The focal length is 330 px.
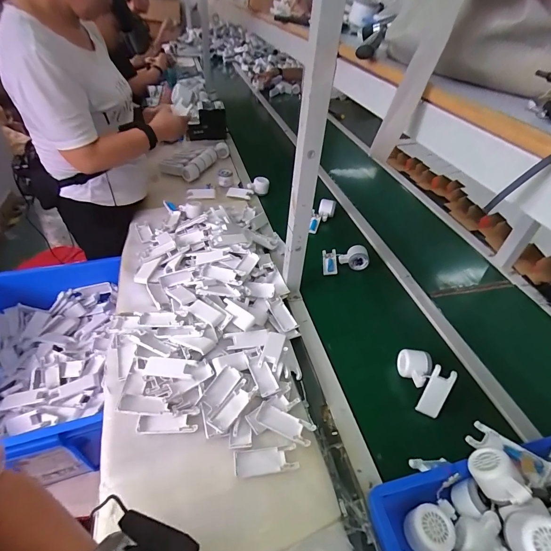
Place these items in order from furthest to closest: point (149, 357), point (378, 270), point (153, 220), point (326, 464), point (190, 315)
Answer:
point (153, 220) → point (378, 270) → point (190, 315) → point (149, 357) → point (326, 464)

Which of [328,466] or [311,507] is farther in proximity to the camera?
[328,466]

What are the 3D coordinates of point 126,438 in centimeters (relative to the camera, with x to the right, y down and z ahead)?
(-25.3, 27.7, 56.2)

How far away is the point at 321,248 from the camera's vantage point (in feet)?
3.261

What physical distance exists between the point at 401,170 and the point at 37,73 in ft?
4.446

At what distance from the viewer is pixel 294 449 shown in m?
0.560

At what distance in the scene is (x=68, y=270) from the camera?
94.9 cm

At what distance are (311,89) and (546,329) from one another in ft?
2.725

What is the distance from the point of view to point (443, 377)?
0.627m

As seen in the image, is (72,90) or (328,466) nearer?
(328,466)

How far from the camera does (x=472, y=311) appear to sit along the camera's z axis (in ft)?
3.027

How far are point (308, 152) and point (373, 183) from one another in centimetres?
118.1

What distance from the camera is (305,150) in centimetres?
63.2

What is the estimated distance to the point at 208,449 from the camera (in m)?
0.556

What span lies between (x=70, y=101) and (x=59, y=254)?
708 millimetres

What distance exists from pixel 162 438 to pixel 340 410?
0.327 meters

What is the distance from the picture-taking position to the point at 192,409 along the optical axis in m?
0.603

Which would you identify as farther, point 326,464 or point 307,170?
point 307,170

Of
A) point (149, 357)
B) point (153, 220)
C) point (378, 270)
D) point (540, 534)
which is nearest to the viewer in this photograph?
point (540, 534)

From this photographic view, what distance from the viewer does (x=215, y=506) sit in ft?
1.629

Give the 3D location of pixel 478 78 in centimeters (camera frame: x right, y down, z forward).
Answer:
(23.4, -22.7, 38.1)

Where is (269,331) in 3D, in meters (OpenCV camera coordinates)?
(-0.014, 0.123, 0.723)

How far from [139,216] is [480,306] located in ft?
3.443
